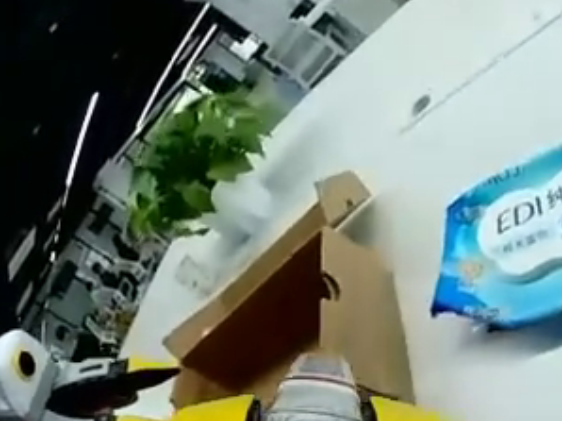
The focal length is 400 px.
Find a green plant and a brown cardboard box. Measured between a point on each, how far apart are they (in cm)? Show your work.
Green plant: pixel (206, 142), depth ≈ 76.4 cm
Brown cardboard box: pixel (336, 276), depth ≈ 31.2 cm
Offset in the image plane ≈ 29.5 cm
Depth offset = 76.4 − 31.2 = 45.2 cm
Straight-line distance = √(offset in the image plane² + depth offset²) = √(29.5² + 45.2²) = 54.0 cm
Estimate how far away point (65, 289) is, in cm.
524.1
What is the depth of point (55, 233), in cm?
527.4
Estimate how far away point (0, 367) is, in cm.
23.4
